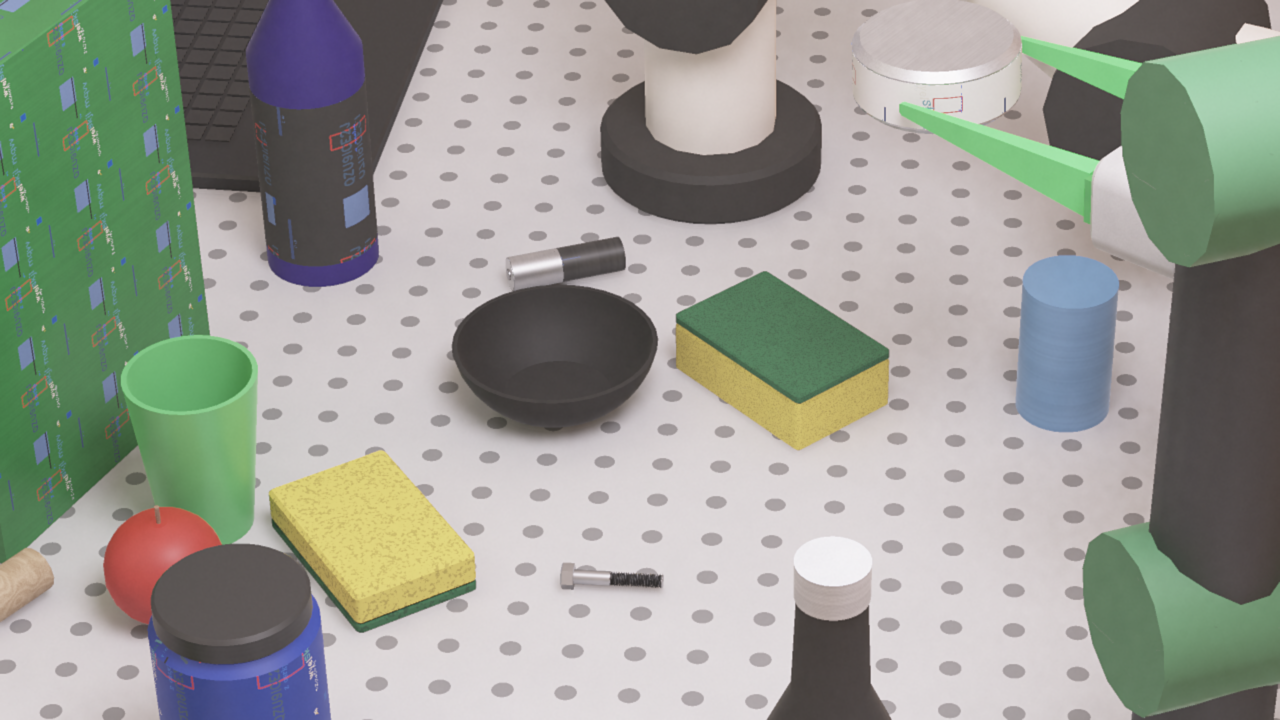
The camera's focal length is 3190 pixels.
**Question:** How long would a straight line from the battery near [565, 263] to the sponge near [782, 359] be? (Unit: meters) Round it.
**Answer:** 0.2 meters.

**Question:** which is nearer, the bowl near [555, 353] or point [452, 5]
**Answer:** The bowl near [555, 353].

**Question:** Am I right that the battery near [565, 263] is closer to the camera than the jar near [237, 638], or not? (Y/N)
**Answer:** N.

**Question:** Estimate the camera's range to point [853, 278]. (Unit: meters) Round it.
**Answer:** 1.9 meters.

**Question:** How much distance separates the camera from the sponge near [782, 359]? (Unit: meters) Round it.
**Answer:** 1.8 meters.

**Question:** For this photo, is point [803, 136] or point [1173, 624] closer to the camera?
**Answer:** Point [1173, 624].

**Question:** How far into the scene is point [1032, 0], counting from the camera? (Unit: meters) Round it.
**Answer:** 1.8 meters.

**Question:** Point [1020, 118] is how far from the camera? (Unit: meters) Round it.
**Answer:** 2.1 meters.

